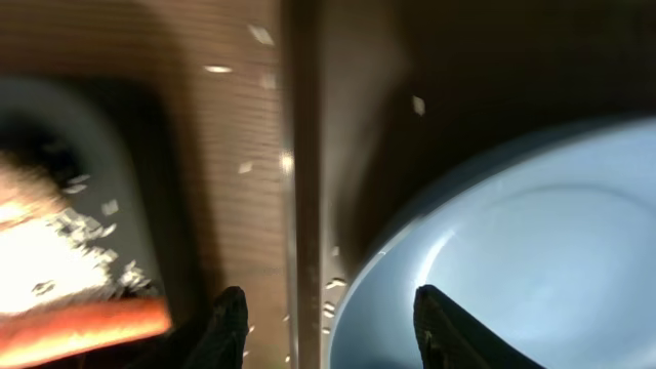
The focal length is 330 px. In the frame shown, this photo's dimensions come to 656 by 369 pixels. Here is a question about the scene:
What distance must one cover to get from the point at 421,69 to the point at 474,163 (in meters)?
0.044

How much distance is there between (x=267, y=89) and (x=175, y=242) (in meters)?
0.094

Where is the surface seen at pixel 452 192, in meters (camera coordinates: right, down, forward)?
(0.051, 0.003, 0.138)

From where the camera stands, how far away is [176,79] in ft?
0.451

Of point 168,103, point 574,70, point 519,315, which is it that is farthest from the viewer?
point 519,315

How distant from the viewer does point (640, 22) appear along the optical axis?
0.366ft

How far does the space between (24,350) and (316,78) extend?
0.716 ft

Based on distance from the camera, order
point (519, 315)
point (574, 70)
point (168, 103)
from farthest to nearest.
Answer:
point (519, 315) > point (168, 103) > point (574, 70)

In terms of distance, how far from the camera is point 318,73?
0.129m

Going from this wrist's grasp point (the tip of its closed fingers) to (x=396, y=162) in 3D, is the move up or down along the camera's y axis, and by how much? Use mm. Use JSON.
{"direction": "up", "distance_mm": 43}

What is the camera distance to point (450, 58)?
122mm

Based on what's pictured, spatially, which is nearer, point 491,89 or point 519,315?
point 491,89

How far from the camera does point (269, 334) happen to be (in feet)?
0.659

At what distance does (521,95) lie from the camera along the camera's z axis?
0.126 meters

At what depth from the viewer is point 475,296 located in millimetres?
166

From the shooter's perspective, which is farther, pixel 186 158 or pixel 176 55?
pixel 186 158

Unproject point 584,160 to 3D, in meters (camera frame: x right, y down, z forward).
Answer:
(0.098, -0.010, 0.127)

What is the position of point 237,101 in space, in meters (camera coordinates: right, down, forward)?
(-0.039, -0.035, 0.139)

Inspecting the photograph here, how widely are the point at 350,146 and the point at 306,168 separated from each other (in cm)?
2.2

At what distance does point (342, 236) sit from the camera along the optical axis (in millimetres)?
162

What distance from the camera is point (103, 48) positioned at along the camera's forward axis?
13.4cm

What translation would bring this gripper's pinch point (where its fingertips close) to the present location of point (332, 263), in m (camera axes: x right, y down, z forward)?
(0.002, 0.007, 0.075)

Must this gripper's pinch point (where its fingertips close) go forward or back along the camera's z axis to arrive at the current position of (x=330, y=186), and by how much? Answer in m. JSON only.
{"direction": "forward", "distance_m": 0.055}

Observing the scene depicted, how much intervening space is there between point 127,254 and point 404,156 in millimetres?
156

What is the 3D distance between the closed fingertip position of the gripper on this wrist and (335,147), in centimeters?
6.9

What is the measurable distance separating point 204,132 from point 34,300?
0.166 meters

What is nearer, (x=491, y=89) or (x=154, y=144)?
(x=491, y=89)
